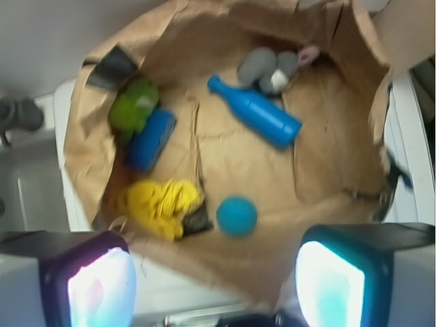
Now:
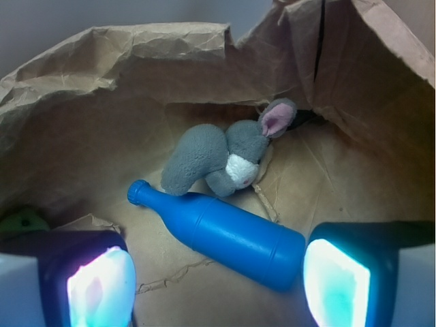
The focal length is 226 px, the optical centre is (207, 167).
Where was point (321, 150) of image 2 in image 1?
[328, 83]
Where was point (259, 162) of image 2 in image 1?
[290, 78]
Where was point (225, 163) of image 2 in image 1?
[271, 74]
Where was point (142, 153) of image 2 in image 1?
[217, 58]
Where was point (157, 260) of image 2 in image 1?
[216, 123]
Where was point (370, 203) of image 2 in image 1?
[345, 120]
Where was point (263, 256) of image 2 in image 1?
[280, 125]
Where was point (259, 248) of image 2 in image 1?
[279, 121]
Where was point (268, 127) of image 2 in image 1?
[301, 59]
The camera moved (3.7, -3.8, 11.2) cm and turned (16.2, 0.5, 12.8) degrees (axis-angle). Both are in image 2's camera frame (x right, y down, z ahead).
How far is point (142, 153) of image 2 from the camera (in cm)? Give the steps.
Same point in image 1: (217, 58)
Lens distortion: small
Without the rotation = (217, 58) rotated by (-16.2, -0.5, -12.8) degrees = (199, 129)
Parallax in x = 199 - 142 = 57 px
Pixels from centre = 199 - 207 = -8 px
Depth = (focal length * move right - pixels from centre * move ahead) / parallax = (226 * 3.7 - (-8) * 11.2) / 57 = (836.2 - (-89.6)) / 57 = 925.8 / 57 = 16.2 cm
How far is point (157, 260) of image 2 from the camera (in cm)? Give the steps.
Same point in image 1: (216, 123)
Lens distortion: small
Without the rotation = (216, 123) rotated by (-16.2, -0.5, -12.8) degrees = (211, 186)
Parallax in y = 186 - 260 = -74 px
Pixels from centre = 186 - 167 = 19 px
Depth = (focal length * move down - pixels from centre * move ahead) / parallax = (226 * (-3.8) - 19 * 11.2) / (-74) = (-858.8 - 212.8) / (-74) = -1071.6 / (-74) = 14.5 cm
